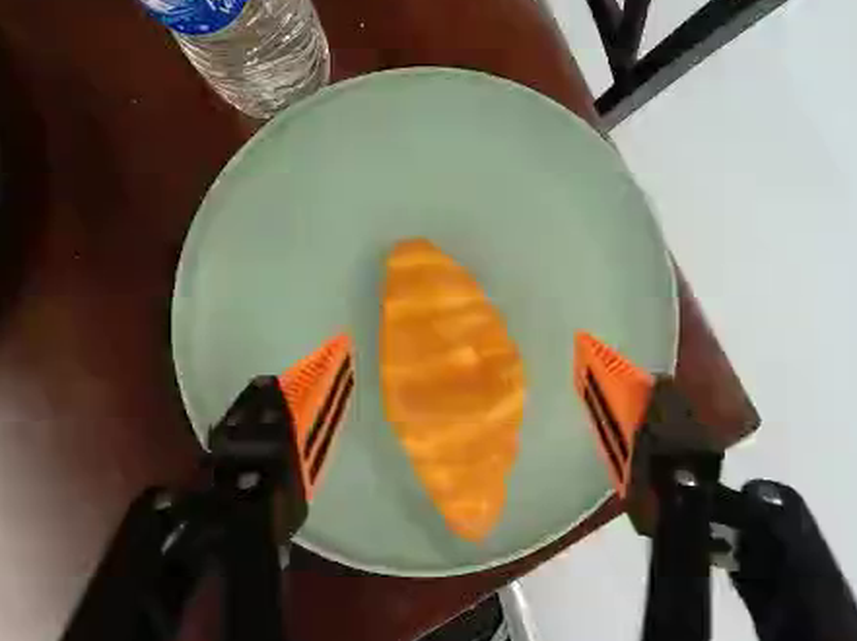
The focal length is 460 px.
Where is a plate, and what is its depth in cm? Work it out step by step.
Pixel: (484, 148)
Edges: (331, 558), (515, 83)
Span in pixels = √((515 - 331)² + (558 - 83)²) = 509 px
True span ≈ 25.8 cm
Distance from the camera = focal length × true span / span in pixels = 460 × 25.8 / 509 = 23.3 cm
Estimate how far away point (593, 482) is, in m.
0.237
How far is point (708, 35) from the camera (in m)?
0.398
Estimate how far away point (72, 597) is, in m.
0.223
